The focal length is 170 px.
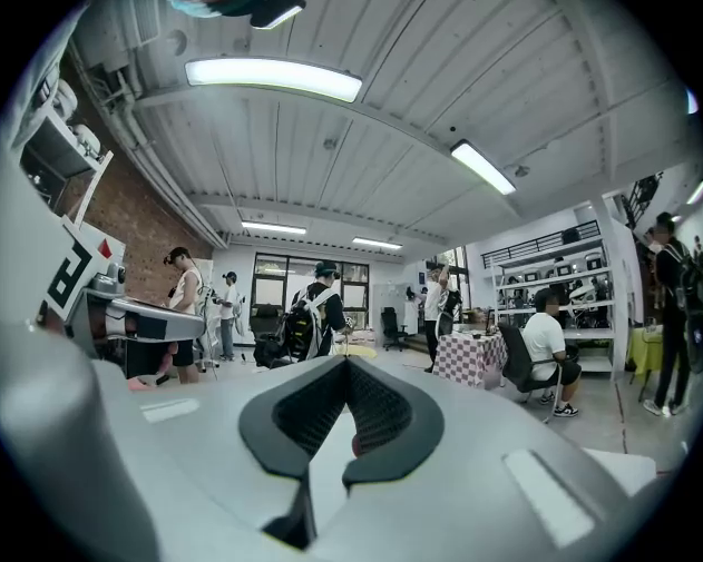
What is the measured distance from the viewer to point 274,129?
1.295m

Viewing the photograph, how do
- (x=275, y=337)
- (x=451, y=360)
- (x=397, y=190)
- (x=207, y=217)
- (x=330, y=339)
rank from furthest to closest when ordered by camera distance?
(x=207, y=217)
(x=397, y=190)
(x=451, y=360)
(x=330, y=339)
(x=275, y=337)

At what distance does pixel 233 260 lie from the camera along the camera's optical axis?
3.970 meters

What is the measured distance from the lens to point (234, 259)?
3.984 m

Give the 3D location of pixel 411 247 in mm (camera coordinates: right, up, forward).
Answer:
(1742, 964, 4663)

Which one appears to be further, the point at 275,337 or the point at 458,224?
the point at 458,224

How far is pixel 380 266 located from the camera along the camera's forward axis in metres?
5.352

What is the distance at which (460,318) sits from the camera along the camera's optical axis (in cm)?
641.6

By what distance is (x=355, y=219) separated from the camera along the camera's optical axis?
10.196ft

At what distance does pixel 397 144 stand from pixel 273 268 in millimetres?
4119

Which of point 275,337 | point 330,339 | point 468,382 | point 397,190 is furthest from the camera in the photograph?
point 397,190

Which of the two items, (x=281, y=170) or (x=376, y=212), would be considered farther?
(x=376, y=212)

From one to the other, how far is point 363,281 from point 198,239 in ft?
15.142

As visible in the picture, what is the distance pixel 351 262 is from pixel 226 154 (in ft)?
13.503

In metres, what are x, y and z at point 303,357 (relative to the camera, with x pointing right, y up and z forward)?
(-0.328, -0.531, 1.081)

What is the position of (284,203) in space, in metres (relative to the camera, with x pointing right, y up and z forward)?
(-1.166, 1.358, 2.655)

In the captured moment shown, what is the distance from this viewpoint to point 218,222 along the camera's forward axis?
10.367ft

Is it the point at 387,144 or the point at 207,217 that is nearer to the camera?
the point at 387,144

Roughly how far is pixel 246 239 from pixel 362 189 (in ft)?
11.224

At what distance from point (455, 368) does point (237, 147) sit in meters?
3.727

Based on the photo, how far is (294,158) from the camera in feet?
5.711

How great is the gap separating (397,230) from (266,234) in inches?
126.27

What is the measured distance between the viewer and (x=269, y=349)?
110.9 centimetres
